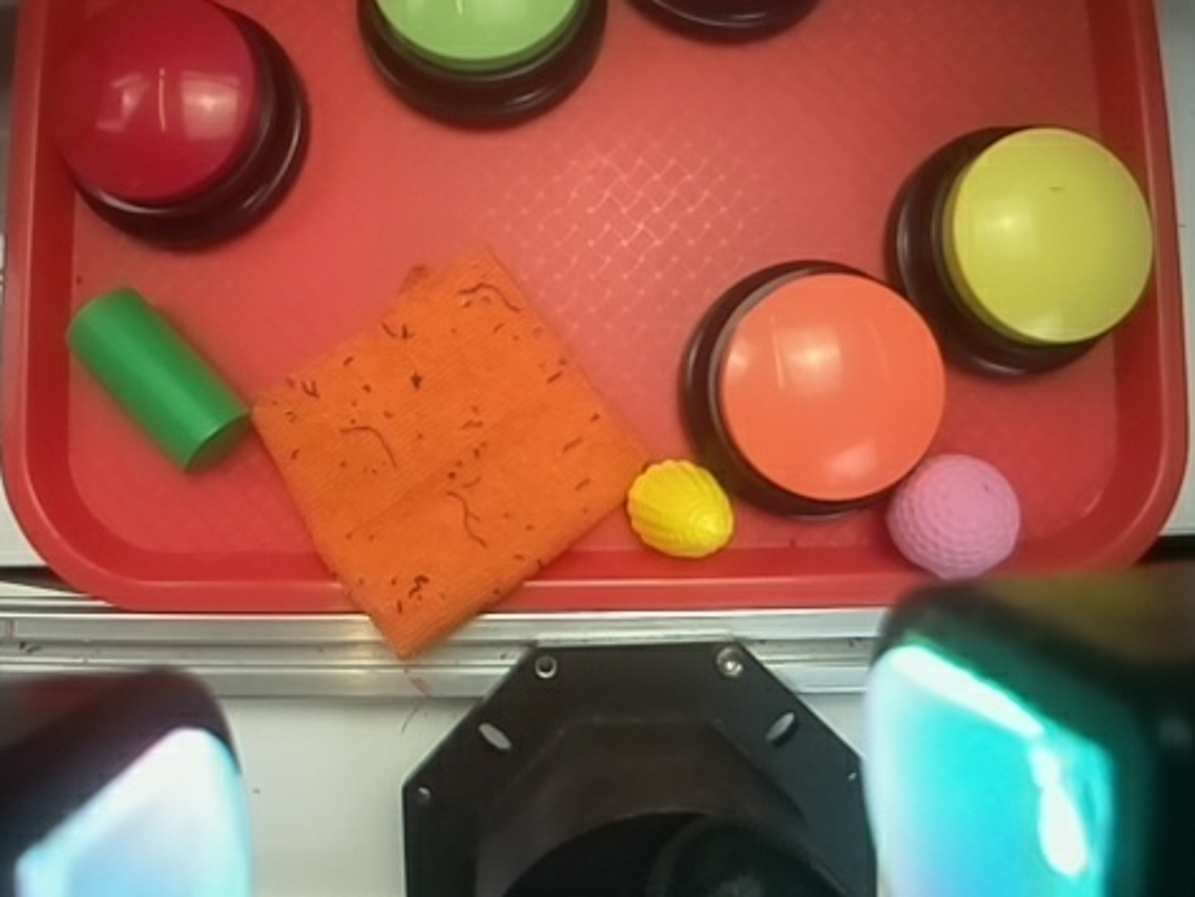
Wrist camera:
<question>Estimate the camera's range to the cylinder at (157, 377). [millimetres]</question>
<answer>~261 mm</answer>
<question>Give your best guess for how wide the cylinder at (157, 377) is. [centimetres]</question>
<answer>~3.0 cm</answer>
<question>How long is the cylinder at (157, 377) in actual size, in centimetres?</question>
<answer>~6.4 cm</answer>
